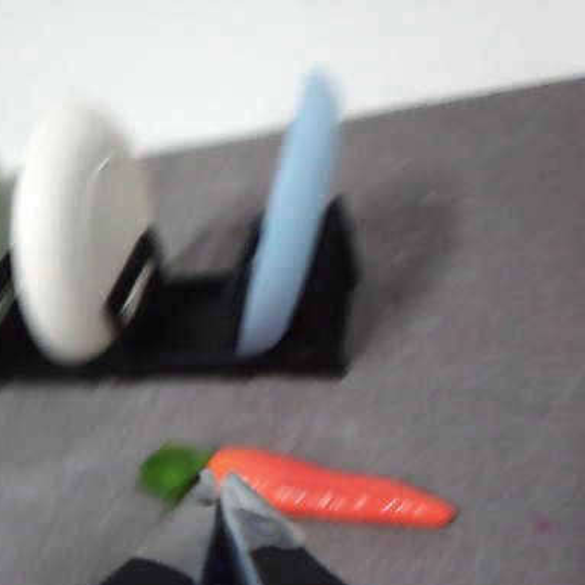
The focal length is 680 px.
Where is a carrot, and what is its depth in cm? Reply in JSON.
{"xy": [330, 490], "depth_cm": 38.4}
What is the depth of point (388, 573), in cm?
36.7
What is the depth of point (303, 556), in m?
0.097
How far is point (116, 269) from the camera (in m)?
0.511
